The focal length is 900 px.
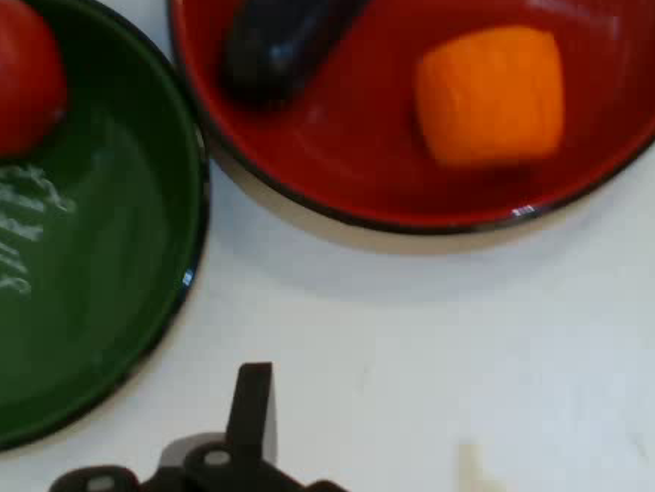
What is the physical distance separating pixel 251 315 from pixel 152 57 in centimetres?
12.7

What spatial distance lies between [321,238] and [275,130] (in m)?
0.056

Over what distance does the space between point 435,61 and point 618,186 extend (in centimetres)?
10.6

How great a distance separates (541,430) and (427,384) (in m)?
0.051

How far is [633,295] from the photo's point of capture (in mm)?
396

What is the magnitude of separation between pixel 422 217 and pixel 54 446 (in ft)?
0.643

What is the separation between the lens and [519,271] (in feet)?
1.324

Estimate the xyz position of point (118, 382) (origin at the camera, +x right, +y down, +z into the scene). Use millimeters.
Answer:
(-91, 59, 390)

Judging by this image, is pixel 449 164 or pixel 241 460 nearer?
pixel 241 460

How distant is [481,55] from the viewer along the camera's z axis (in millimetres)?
360

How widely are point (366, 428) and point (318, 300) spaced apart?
0.060 m

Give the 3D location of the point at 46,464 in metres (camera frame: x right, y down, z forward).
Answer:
(-0.127, 0.099, 0.407)

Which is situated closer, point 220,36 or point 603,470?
point 603,470

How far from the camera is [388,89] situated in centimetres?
42.6

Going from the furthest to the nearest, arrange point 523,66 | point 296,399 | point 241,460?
point 296,399
point 523,66
point 241,460

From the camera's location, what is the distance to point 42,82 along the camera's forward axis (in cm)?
40.2

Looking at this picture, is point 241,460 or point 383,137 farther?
point 383,137

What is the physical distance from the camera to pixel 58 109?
0.419 metres

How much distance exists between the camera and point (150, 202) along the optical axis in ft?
1.400

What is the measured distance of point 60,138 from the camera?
438 mm

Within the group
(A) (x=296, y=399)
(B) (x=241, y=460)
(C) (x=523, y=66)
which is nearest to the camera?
(B) (x=241, y=460)

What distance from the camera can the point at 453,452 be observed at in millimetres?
389

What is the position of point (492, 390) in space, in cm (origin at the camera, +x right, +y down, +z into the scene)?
(7.1, 6.2, 39.3)
